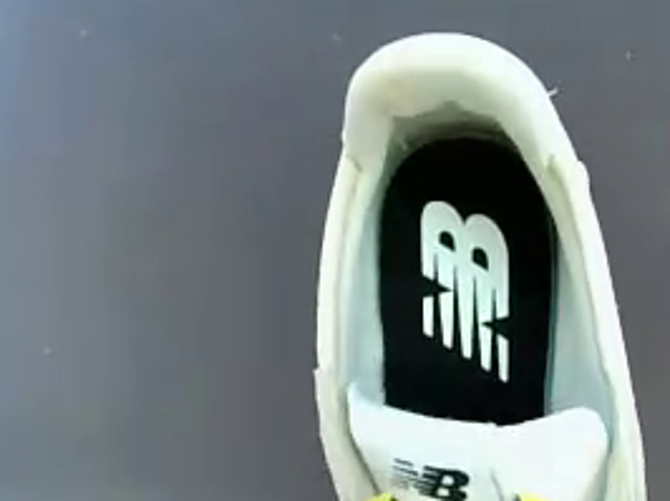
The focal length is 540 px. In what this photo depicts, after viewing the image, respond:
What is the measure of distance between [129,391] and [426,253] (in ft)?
0.58

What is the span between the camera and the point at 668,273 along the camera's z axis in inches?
7.39

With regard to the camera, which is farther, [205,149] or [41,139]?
[41,139]

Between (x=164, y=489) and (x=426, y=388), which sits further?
(x=164, y=489)

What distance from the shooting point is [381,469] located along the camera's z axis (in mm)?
117

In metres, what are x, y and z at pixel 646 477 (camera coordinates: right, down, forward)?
(0.126, 0.095, 0.179)

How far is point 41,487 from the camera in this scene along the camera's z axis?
0.898 feet

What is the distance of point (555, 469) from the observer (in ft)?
0.33

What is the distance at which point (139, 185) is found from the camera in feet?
0.88

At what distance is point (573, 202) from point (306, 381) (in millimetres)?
148

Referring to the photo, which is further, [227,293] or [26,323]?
[26,323]

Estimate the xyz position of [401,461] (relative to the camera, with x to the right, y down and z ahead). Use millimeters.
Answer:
(14, 48, 114)

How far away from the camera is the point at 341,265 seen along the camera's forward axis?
0.479 ft

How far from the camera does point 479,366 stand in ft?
0.55

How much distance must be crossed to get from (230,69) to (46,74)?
0.15 m

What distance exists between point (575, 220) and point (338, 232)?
0.205ft

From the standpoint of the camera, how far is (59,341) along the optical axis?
10.87 inches

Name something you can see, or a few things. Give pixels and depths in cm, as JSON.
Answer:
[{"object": "shoe tongue", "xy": [469, 464], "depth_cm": 10.7}, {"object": "black insole", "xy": [464, 268], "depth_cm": 17.0}]
